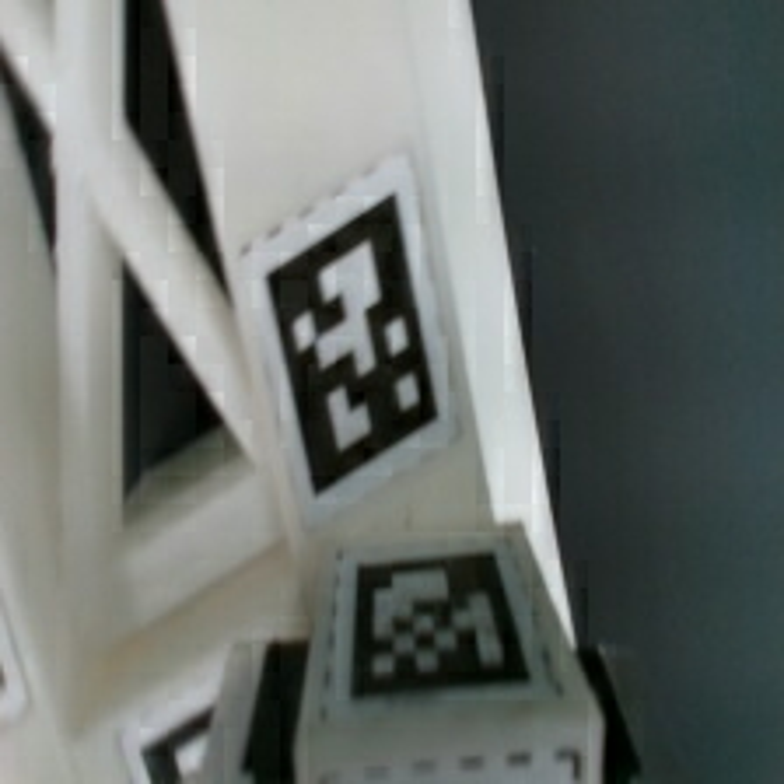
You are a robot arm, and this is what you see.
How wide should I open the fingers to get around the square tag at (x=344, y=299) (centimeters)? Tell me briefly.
Around 2.7 centimetres, I'd say.
